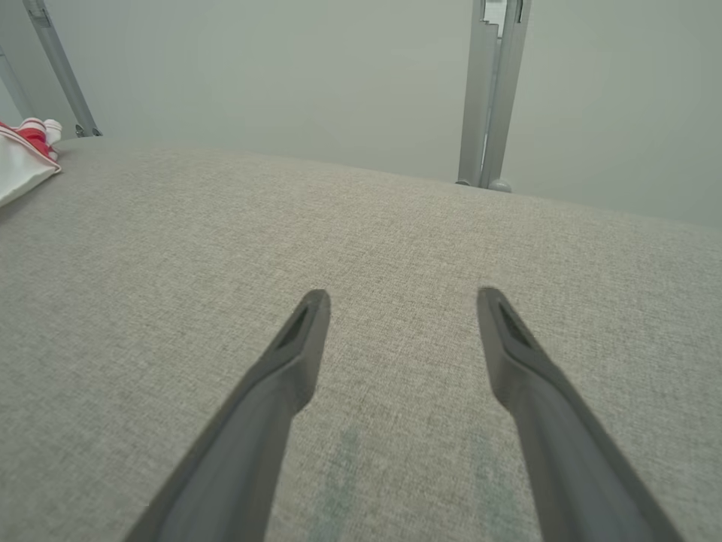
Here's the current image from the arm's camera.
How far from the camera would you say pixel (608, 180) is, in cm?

53.4cm

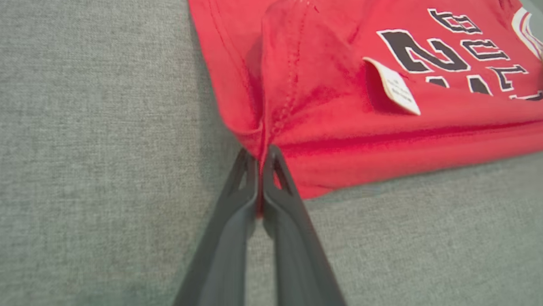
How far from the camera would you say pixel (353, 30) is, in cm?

19.8cm

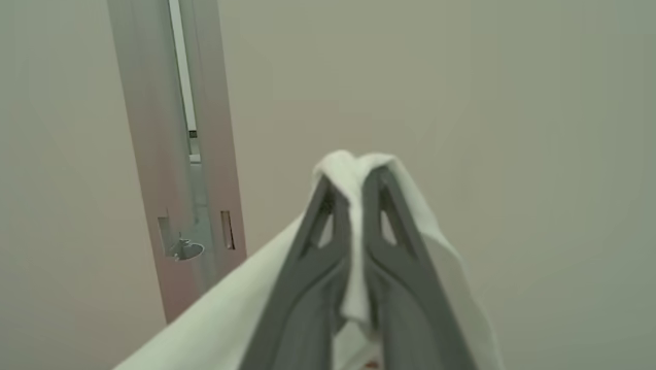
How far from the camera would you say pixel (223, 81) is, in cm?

37.3cm

